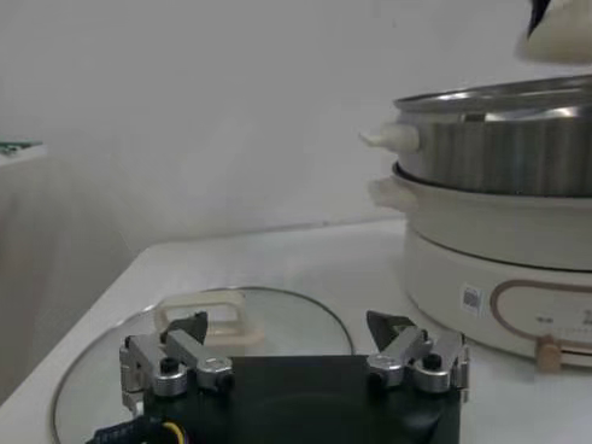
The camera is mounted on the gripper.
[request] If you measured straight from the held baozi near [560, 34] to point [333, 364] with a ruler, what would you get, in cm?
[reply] ~39.7 centimeters
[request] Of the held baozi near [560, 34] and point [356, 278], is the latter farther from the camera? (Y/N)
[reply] Y
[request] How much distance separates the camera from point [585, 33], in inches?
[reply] ~15.0 inches
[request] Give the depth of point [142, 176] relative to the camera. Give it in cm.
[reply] ~71.9 centimeters
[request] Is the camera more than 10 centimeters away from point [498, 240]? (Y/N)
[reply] Y
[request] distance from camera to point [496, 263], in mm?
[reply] ~330 millimeters
